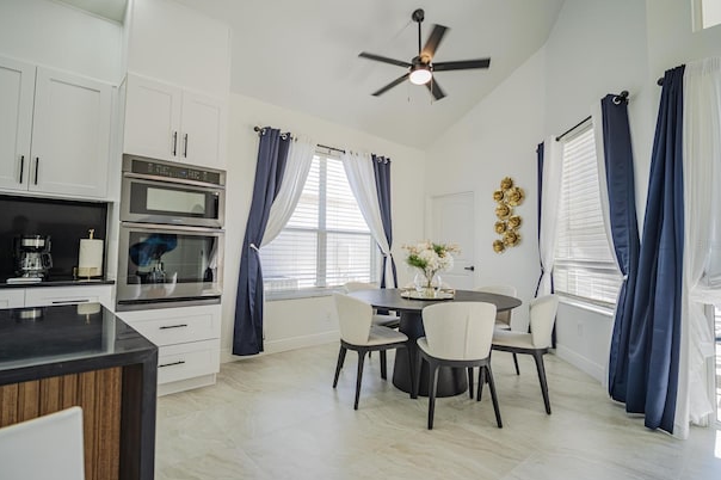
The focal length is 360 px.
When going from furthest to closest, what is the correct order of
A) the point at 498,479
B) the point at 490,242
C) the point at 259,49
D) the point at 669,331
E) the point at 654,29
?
the point at 490,242
the point at 259,49
the point at 654,29
the point at 669,331
the point at 498,479

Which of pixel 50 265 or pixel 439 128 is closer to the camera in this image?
pixel 50 265

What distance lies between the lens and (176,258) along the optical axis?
2.83 m

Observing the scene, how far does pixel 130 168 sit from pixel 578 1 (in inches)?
177

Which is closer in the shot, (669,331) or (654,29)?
(669,331)

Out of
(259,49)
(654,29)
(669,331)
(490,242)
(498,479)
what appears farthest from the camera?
(490,242)

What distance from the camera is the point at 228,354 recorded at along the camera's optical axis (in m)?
3.62

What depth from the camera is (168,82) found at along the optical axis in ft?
9.31

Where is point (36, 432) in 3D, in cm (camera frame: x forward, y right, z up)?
(66, -61, -36)

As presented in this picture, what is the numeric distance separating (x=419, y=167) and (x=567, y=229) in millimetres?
2521

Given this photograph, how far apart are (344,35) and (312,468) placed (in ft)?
11.8

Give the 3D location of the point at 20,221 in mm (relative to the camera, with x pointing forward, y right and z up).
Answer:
(2664, -2558, 138)

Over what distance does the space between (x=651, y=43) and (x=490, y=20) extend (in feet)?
5.16

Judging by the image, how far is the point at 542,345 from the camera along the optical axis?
259cm

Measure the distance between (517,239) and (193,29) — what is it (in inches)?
160

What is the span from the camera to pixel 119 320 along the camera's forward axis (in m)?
1.18

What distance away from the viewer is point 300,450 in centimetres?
203

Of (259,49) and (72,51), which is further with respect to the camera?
(259,49)

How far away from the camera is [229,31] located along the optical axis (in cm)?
317

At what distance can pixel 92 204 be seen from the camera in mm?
2957

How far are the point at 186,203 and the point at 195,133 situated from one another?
1.95ft

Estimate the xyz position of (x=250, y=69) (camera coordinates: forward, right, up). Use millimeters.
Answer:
(3588, -1110, 1706)

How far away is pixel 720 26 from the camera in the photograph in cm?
230
